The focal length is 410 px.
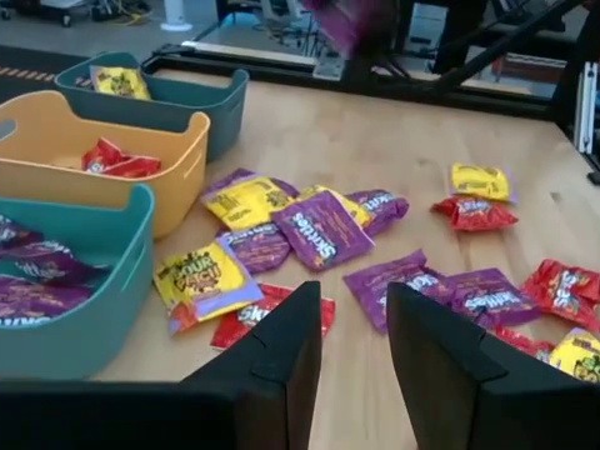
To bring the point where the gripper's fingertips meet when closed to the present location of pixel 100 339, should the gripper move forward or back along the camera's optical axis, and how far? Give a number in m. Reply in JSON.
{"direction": "forward", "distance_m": 0.157}

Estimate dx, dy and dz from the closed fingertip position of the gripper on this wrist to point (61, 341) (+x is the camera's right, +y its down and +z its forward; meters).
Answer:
(-0.154, 0.047, 0.131)

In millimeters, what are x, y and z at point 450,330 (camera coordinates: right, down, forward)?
(28, 20, 74)

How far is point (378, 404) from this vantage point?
277 mm

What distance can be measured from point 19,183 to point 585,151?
0.754 meters

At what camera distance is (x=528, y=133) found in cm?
65.8

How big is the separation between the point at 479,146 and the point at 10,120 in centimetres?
59.3

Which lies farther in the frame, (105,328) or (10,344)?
(105,328)

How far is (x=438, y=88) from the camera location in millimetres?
716

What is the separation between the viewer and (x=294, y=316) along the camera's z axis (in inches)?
3.22

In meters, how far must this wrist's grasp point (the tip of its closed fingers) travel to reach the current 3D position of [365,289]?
0.250

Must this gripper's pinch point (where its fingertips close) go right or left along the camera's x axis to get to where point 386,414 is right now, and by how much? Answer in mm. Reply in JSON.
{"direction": "right", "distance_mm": 43}

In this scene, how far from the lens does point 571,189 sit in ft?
1.729

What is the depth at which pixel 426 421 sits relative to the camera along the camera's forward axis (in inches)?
3.21

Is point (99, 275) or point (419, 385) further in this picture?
point (99, 275)

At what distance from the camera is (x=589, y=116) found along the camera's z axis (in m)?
0.653

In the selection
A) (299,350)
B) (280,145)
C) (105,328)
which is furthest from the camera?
(280,145)

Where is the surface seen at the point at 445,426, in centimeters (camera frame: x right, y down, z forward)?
(2.7, 3.7, 7.2)

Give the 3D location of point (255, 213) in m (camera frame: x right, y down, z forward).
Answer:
(-0.044, -0.012, 0.410)

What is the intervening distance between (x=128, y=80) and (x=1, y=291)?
352 millimetres

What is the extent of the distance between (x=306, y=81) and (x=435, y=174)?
1.060 feet

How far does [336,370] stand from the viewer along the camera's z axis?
297 mm

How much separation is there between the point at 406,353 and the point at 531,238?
1.360 ft

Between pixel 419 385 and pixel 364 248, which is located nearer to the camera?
pixel 419 385

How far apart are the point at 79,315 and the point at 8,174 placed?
0.184 m

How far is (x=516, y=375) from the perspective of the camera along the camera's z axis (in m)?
0.057

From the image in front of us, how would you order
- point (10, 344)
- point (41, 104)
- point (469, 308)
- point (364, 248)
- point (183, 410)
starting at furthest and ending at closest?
point (41, 104) > point (364, 248) > point (469, 308) > point (10, 344) > point (183, 410)
